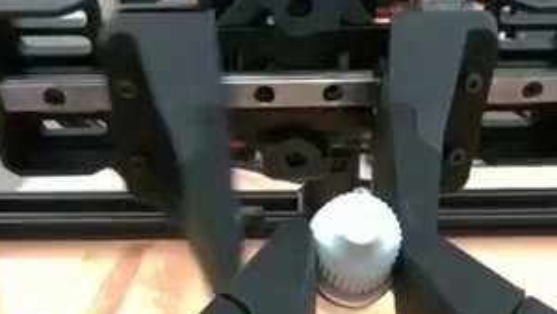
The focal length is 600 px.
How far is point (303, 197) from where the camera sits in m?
0.587

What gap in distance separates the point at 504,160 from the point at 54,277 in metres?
0.427

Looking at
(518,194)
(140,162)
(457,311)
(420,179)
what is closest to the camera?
(457,311)

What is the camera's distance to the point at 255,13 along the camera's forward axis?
0.178 meters

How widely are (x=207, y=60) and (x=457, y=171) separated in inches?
3.18

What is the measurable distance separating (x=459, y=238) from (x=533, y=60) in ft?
1.345

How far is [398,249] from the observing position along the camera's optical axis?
0.314 ft

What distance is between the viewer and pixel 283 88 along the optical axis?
173mm

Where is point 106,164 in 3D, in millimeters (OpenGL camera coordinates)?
(-54, -2, -191)

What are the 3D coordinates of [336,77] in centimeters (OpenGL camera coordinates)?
(1.7, 2.3, -17.5)

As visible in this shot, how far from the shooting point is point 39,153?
19.0cm

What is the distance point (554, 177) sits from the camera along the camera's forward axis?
0.676 metres

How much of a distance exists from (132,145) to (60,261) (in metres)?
0.414

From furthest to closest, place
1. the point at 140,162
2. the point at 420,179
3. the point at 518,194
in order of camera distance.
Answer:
1. the point at 518,194
2. the point at 140,162
3. the point at 420,179

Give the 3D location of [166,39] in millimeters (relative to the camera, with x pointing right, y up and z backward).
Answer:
(-28, 29, -150)

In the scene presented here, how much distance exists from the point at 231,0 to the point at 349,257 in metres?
0.110

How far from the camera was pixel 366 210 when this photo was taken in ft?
0.317

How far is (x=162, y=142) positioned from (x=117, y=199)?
468mm

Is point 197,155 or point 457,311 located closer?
point 457,311

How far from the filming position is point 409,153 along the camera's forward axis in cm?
13.5

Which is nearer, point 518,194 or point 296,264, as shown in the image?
point 296,264

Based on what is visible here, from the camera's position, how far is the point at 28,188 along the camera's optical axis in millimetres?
668

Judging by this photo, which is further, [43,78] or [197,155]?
[43,78]
